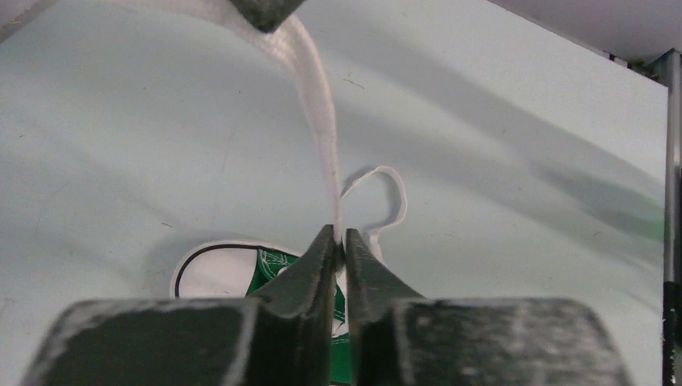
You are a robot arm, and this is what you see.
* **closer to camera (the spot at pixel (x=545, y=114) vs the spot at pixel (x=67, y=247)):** The spot at pixel (x=67, y=247).
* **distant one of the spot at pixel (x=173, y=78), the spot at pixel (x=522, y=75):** The spot at pixel (x=522, y=75).
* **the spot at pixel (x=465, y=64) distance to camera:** 432 mm.
